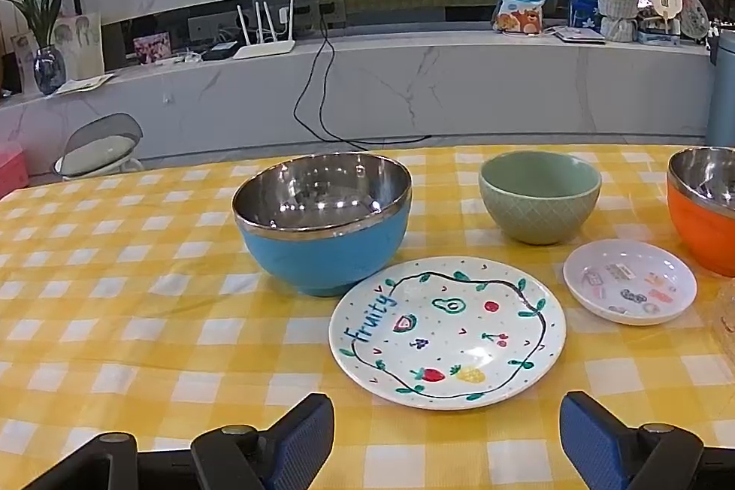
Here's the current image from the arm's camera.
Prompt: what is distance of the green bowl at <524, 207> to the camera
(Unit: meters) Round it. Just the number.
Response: 0.42

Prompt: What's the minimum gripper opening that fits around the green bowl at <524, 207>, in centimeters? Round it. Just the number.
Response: 9

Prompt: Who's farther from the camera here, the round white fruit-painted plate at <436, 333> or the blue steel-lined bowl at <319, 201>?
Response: blue steel-lined bowl

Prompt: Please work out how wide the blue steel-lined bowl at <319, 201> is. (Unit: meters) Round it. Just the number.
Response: 0.11

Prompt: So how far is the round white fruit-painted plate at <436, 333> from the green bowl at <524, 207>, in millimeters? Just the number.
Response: 123

